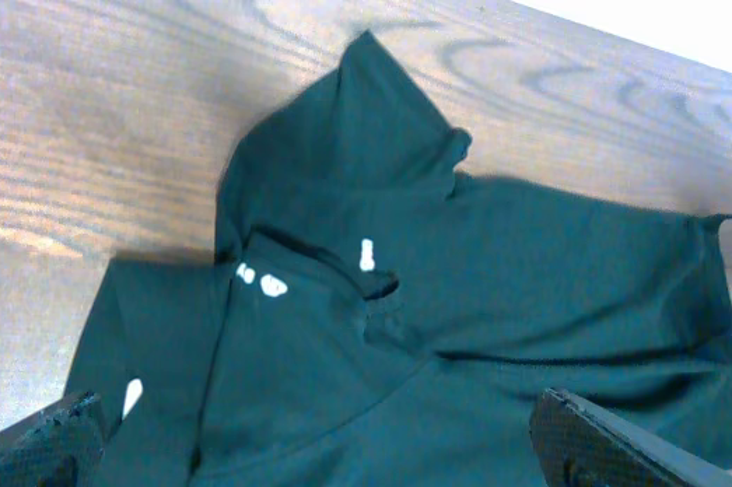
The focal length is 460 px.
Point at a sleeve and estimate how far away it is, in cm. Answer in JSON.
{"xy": [147, 342], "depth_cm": 30.5}
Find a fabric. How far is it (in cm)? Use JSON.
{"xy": [343, 379], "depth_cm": 34.2}
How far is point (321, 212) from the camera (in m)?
0.38
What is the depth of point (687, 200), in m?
0.53
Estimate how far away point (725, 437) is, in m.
0.46
